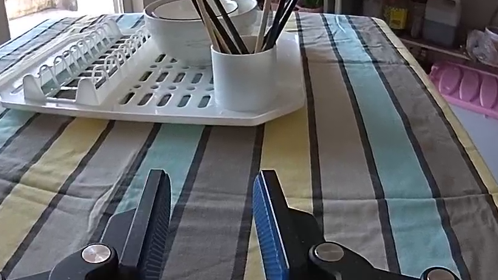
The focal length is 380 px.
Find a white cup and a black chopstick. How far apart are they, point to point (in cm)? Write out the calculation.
White cup: at (246, 79), depth ≈ 36.4 cm
Black chopstick: at (226, 40), depth ≈ 39.1 cm
Offset across the image ≈ 4.5 cm
Depth offset = 39.1 − 36.4 = 2.7 cm
Straight-line distance = √(offset across the image² + depth offset²) = √(4.5² + 2.7²) = 5.2 cm
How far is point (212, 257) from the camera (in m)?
0.230
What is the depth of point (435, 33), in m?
1.392
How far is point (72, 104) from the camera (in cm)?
41.4
